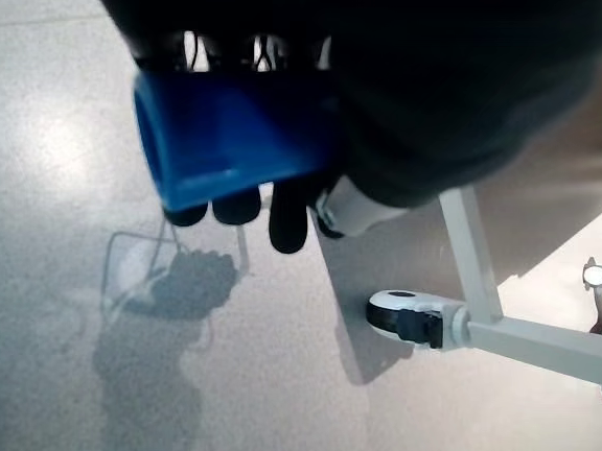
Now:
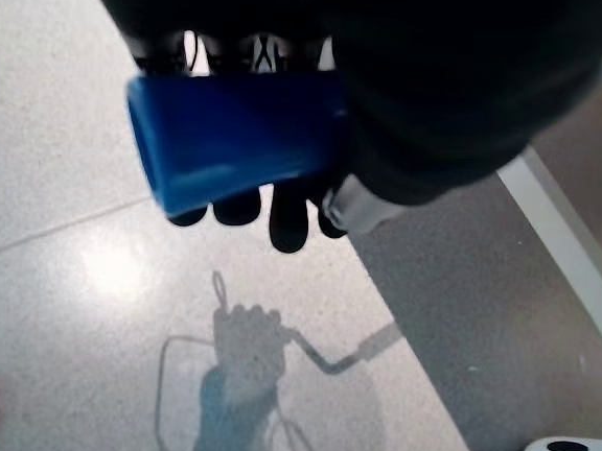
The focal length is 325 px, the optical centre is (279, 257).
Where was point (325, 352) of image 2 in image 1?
hidden
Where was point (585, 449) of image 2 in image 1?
[413, 295]
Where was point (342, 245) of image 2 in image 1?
hidden
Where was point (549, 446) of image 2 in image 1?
[390, 293]
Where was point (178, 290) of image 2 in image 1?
[106, 112]
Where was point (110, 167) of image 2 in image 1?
out of view
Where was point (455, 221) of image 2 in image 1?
hidden
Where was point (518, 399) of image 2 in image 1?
[382, 263]
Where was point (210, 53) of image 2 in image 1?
on the gripper
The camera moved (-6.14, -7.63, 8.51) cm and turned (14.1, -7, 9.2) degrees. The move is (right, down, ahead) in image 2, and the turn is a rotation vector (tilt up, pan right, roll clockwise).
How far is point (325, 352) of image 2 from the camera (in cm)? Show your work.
In image 1: hidden, so can't triangulate
Depth ~ 37.5 cm
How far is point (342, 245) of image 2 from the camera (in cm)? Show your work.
In image 1: hidden, so can't triangulate
Depth ~ 42.7 cm
